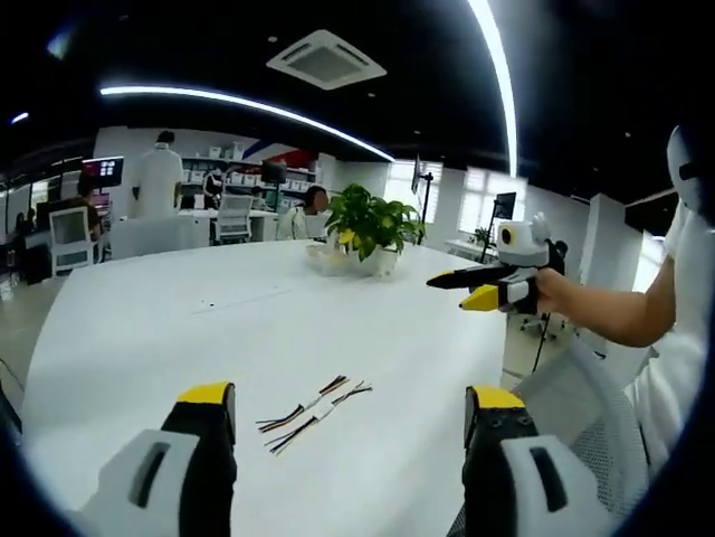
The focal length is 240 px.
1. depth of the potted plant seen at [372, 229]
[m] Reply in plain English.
Looking through the camera, the potted plant seen at [372, 229] is about 0.81 metres away.
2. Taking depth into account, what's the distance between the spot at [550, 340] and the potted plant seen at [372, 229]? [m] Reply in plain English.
The actual distance between the spot at [550, 340] and the potted plant seen at [372, 229] is close to 3.04 metres.
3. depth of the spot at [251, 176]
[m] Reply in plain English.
The distance between the lens and the spot at [251, 176] is 4.97 metres.
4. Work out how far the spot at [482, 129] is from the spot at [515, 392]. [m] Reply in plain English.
distance from the spot at [482, 129] to the spot at [515, 392] is roughly 4.35 metres
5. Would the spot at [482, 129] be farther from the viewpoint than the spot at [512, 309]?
yes
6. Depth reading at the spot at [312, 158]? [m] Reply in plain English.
The spot at [312, 158] lies at roughly 6.33 metres from the camera.
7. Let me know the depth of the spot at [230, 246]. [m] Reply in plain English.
The camera is separated from the spot at [230, 246] by 1.03 metres.
